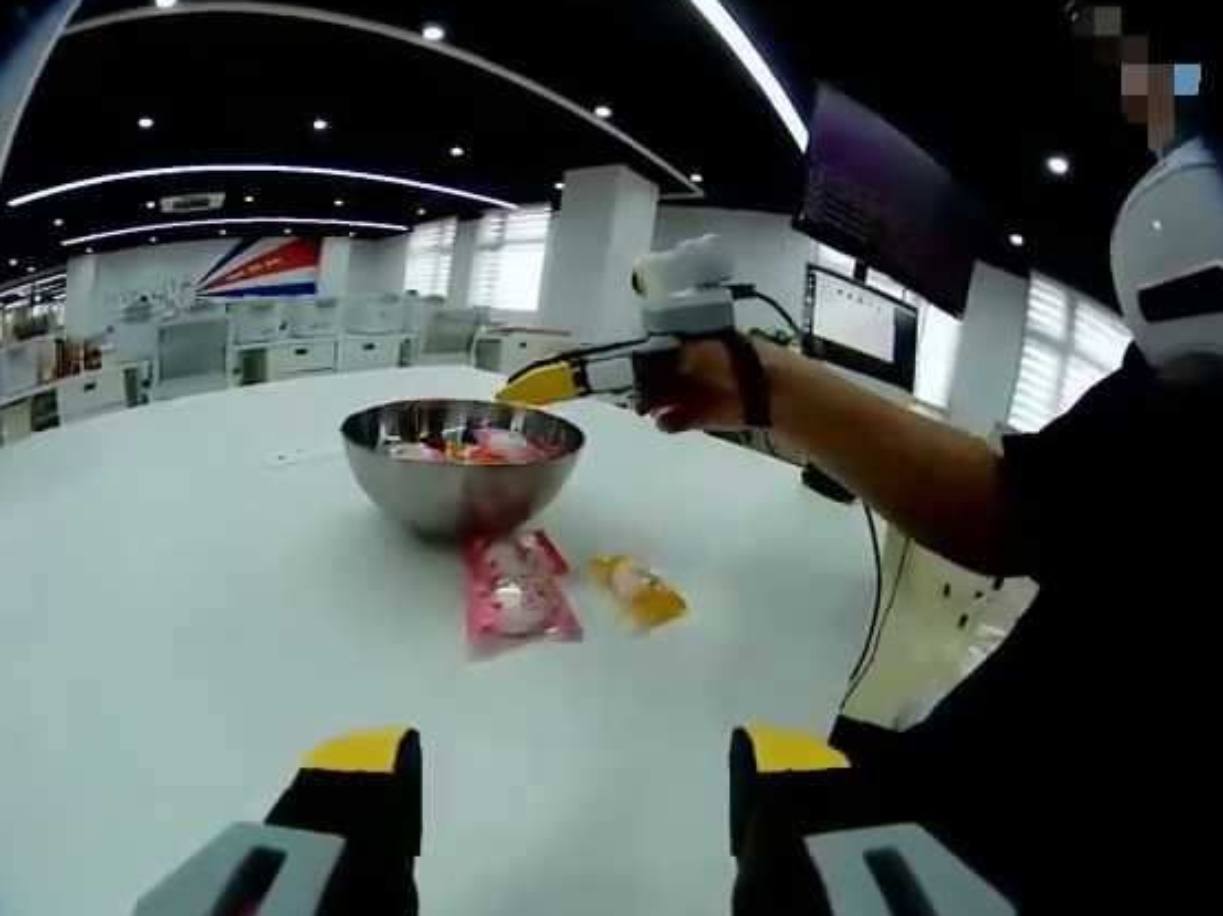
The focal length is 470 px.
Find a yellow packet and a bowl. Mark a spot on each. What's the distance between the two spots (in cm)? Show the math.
Yellow packet: pixel (653, 602), depth ≈ 31.2 cm
Bowl: pixel (441, 501), depth ≈ 30.1 cm
Offset across the image ≈ 15.8 cm
Depth offset = 31.2 − 30.1 = 1.1 cm
Straight-line distance = √(offset across the image² + depth offset²) = √(15.8² + 1.1²) = 15.8 cm
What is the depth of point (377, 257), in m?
5.785
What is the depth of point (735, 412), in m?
0.346
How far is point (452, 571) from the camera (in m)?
0.333
